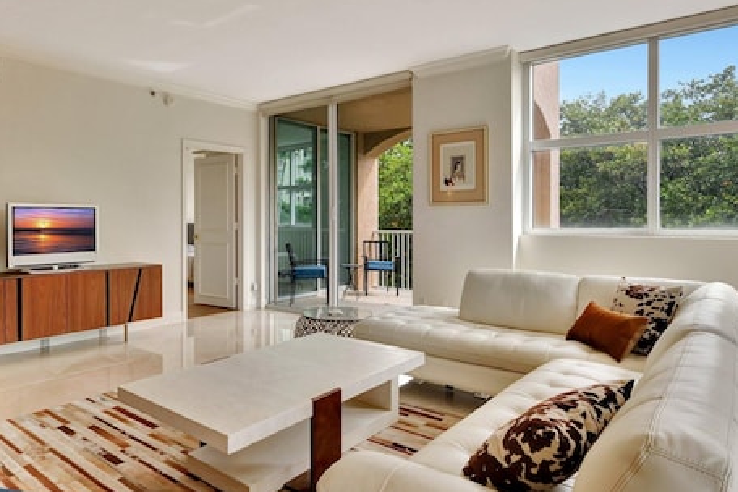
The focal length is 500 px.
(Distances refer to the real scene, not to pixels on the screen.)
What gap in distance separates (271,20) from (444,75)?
191 cm

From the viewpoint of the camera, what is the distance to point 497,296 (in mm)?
3637

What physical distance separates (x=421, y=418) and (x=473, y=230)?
7.59 ft

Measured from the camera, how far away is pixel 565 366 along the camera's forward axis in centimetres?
255

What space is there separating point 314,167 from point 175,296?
2.36m

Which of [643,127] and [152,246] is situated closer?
[643,127]

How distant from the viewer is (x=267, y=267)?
21.5 ft

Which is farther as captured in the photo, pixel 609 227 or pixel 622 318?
pixel 609 227

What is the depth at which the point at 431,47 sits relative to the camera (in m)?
4.43

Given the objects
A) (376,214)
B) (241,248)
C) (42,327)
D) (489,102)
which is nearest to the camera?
(42,327)

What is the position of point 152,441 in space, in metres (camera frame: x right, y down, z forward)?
(-1.12, 1.01, 2.53)

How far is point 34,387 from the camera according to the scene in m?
3.30

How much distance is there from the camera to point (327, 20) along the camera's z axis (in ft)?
12.2

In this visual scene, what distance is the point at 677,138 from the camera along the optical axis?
13.3 feet

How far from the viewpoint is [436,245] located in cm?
503

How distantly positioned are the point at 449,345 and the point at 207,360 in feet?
6.74

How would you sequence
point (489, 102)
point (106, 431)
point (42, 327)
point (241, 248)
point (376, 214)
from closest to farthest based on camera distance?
1. point (106, 431)
2. point (42, 327)
3. point (489, 102)
4. point (241, 248)
5. point (376, 214)

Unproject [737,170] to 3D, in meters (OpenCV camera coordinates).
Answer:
(2.65, -0.55, 3.84)

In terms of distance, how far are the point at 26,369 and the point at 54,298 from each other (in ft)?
1.97

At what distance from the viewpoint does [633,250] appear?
414 cm

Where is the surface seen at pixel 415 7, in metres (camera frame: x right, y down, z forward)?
(0.32, -1.70, 3.55)

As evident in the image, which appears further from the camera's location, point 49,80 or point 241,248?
point 241,248

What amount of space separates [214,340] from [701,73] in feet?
15.2
